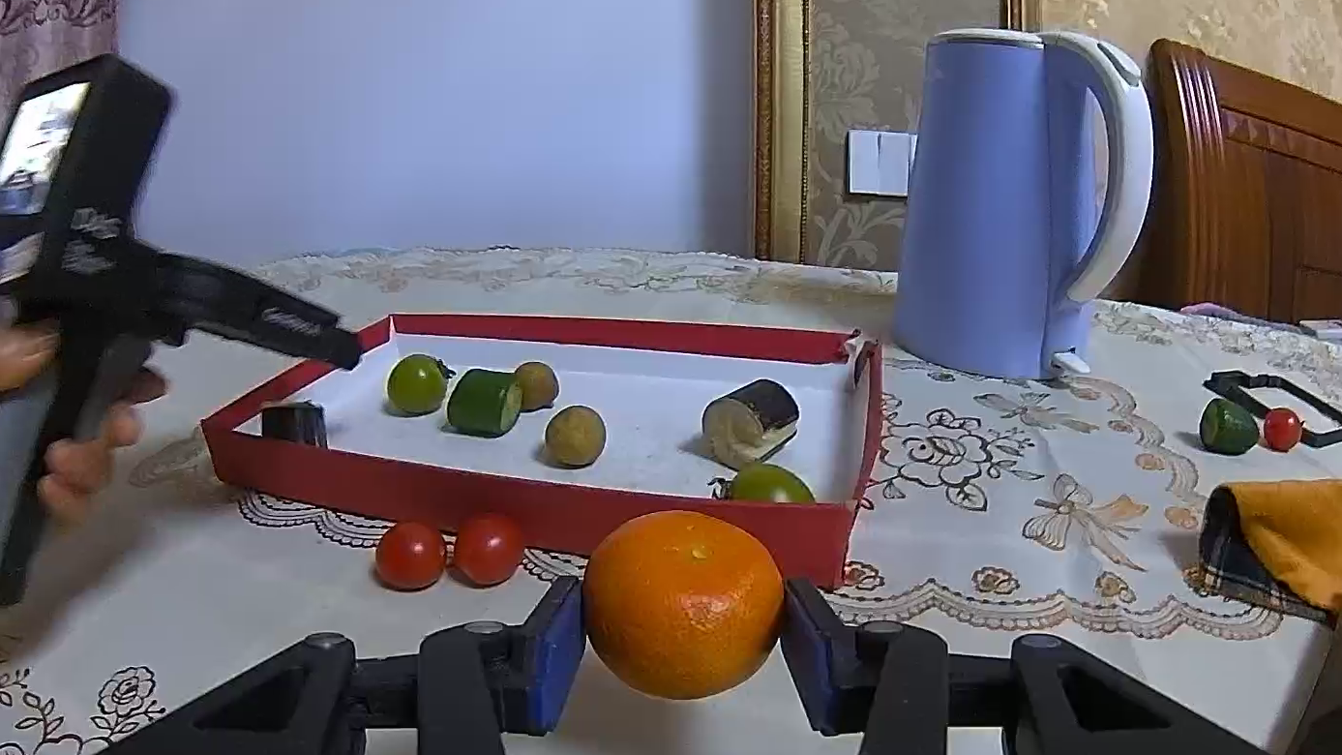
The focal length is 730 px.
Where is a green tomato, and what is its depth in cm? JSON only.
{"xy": [415, 383], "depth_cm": 38.1}
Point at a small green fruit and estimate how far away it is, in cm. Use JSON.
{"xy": [1227, 426], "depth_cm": 32.8}
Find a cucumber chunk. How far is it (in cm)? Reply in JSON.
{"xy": [484, 402], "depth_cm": 35.6}
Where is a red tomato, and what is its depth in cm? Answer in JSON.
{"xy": [1282, 428], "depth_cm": 33.1}
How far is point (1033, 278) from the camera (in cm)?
42.1
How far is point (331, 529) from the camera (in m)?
0.290
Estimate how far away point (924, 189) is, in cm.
46.0
